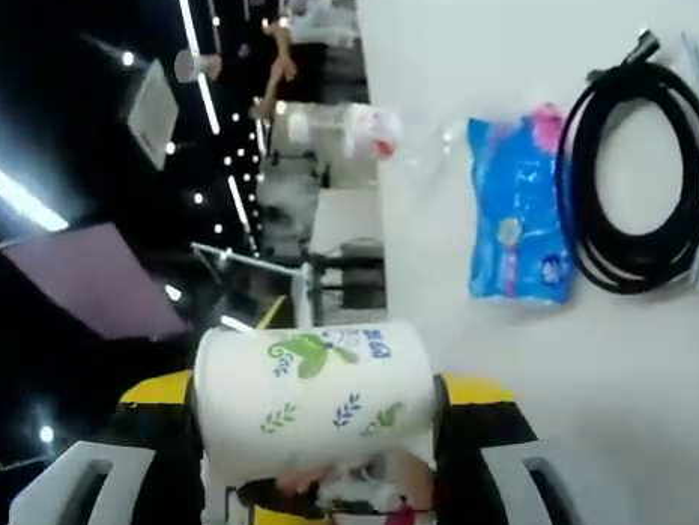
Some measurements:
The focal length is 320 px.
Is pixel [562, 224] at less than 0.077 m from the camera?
no

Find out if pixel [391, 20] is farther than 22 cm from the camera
yes

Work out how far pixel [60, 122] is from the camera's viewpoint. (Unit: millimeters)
About 1524 mm.

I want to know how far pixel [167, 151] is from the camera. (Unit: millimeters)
3166 mm, roughly.

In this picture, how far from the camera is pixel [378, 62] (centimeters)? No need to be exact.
60 cm or so.

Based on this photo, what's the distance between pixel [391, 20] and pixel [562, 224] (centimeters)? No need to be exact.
About 55 cm apart.

